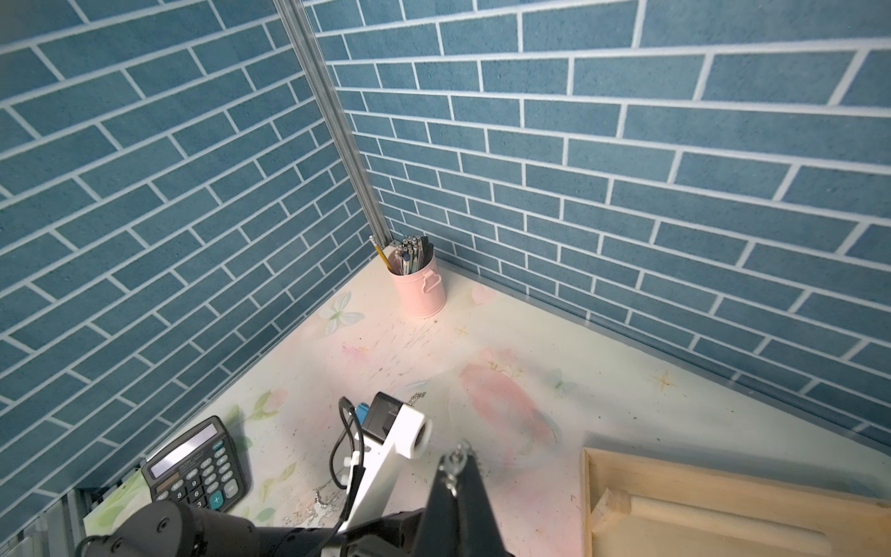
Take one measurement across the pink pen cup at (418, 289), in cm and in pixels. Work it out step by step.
Real size ≈ 8.5 cm
Edges: (400, 297), (442, 281)
Size in pixels = √((442 − 400)² + (297 − 281)²) = 45 px
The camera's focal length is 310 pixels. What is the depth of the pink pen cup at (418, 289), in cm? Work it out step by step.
Distance from the camera = focal length × real size ÷ size in pixels = 310 × 8.5 ÷ 45 = 58.6 cm
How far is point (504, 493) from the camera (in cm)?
42.0
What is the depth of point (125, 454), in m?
0.58
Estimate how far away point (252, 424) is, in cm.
55.6
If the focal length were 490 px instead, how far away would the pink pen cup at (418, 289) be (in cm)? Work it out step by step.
Distance from the camera = focal length × real size ÷ size in pixels = 490 × 8.5 ÷ 45 = 92.6 cm
